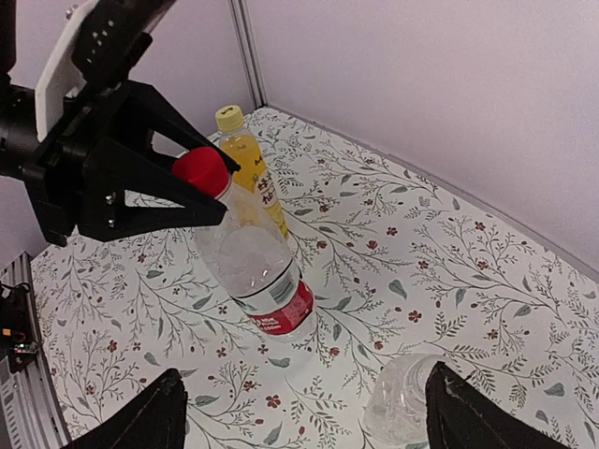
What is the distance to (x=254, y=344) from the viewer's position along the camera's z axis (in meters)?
0.38

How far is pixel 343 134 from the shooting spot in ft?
2.25

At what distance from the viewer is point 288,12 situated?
56.6 centimetres

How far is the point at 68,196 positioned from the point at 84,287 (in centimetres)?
44.9

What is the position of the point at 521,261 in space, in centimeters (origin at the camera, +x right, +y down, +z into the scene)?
(32.8, 5.7, 39.3)

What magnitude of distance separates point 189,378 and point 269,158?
43.9 cm

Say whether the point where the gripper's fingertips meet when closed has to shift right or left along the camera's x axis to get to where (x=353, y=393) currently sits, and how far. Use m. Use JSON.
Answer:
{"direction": "right", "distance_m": 0.058}

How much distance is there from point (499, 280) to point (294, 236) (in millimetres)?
312

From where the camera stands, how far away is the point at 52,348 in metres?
0.39

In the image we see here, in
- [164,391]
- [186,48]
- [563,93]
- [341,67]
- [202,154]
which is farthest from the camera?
[186,48]

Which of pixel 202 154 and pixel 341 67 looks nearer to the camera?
pixel 202 154

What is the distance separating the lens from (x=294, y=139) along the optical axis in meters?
0.67

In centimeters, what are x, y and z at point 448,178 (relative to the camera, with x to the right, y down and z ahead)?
(26.7, -8.0, 53.0)

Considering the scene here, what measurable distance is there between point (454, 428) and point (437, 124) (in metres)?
0.50

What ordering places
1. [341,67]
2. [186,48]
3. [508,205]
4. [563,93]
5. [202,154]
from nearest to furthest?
1. [202,154]
2. [563,93]
3. [508,205]
4. [341,67]
5. [186,48]

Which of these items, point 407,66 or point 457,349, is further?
point 407,66

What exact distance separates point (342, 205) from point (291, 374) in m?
0.28

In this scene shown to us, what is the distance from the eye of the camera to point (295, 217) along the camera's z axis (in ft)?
1.69

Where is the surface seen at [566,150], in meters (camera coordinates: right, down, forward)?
(0.366, -0.100, 0.325)

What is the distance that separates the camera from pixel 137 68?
58.2 cm

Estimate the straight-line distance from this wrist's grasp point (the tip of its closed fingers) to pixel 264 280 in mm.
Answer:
130

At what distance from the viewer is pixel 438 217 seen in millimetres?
474

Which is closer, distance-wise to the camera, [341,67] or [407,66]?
[407,66]

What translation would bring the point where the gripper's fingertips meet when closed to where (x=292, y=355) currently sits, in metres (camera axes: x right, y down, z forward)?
(-0.011, 0.108, 0.268)

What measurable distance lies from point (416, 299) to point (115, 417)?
38.5cm

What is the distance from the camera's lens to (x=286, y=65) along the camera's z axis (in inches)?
26.80

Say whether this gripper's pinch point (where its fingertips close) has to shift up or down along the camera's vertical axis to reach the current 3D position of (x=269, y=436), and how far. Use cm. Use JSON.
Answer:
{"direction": "down", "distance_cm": 18.4}
